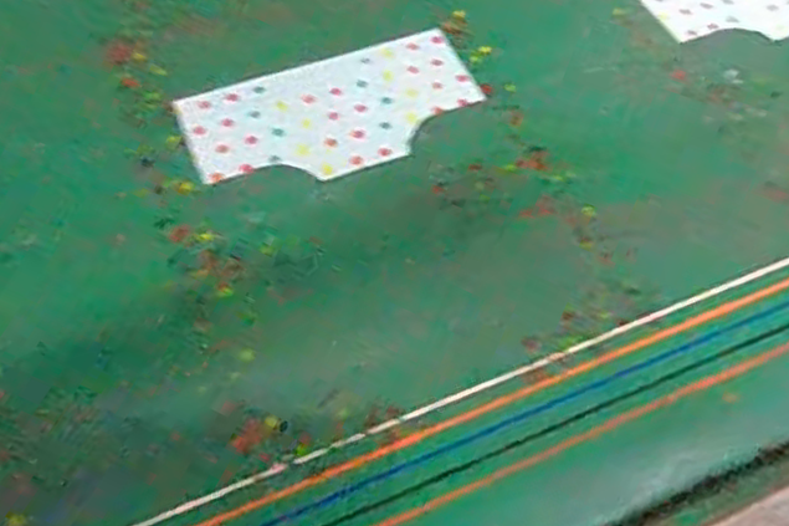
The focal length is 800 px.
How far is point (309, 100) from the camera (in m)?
0.776
